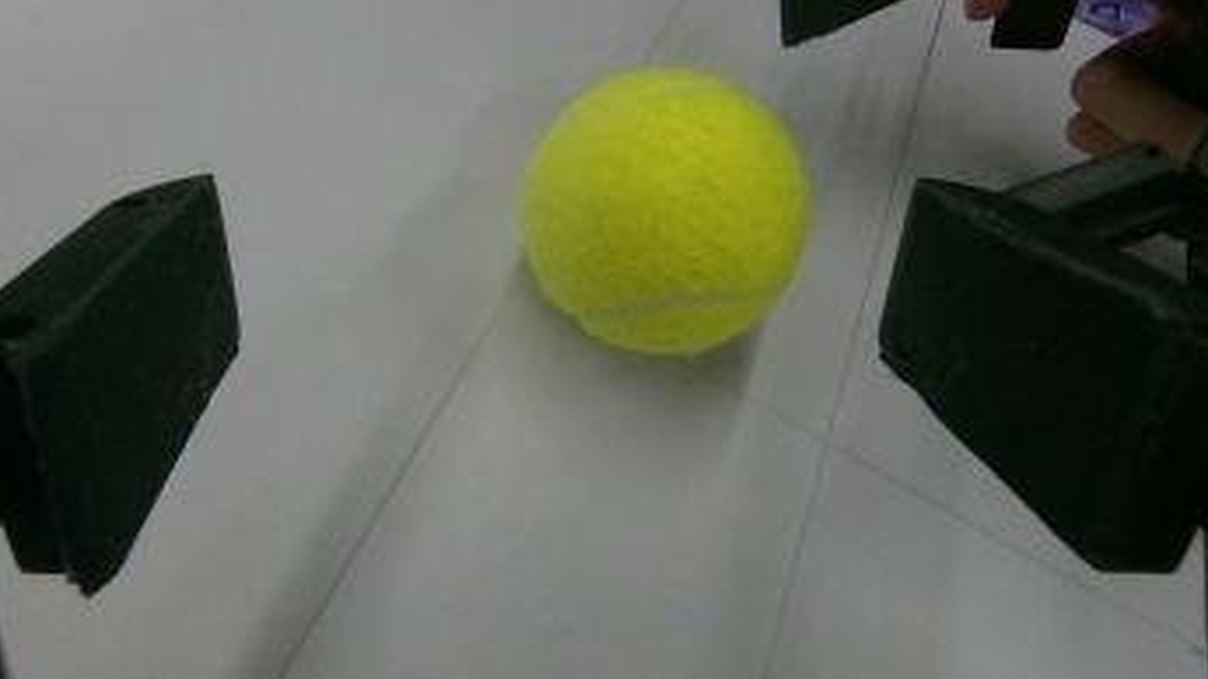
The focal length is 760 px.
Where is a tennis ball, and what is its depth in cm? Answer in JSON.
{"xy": [663, 187], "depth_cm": 15.3}
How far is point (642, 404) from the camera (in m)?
0.195
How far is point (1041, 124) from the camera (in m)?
0.288
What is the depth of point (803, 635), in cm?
17.4
